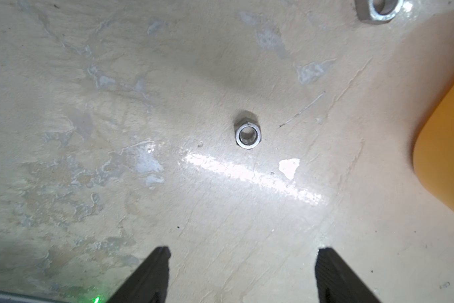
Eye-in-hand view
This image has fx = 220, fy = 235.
<question>L/R offset to the small nut at column 248, row 130 from the tips (cm)?</question>
<answer>right 0.1 centimeters</answer>
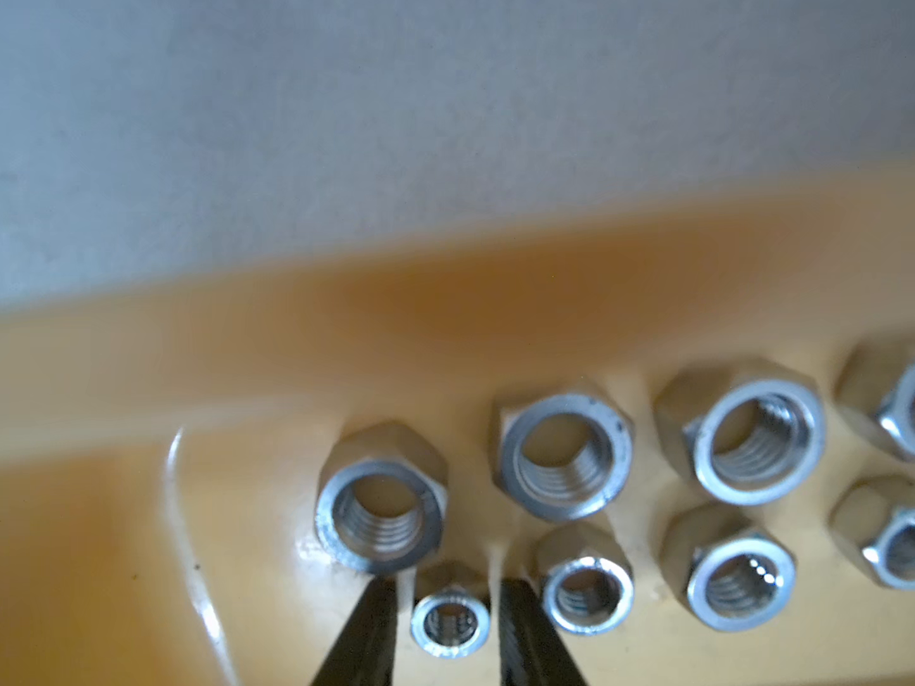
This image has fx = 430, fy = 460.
<question>L/R offset to the silver nut at column 748, row 470 from the tips (cm)?</question>
<answer>right 5.8 centimeters</answer>
